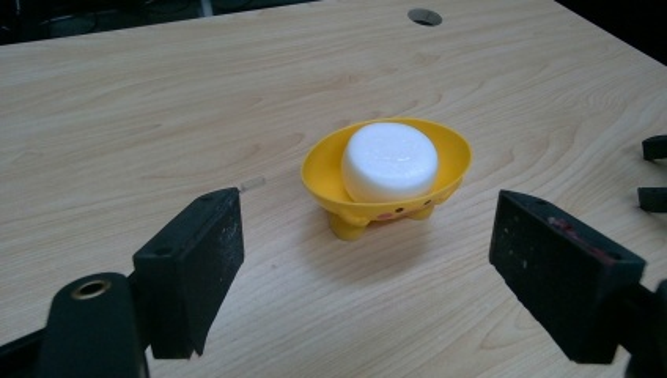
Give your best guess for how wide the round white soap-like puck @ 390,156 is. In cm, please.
around 6.3 centimetres

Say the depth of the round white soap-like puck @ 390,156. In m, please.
around 0.228 metres

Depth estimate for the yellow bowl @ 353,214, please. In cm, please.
around 22.2 centimetres

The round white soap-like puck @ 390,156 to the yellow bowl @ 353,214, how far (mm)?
around 47 millimetres

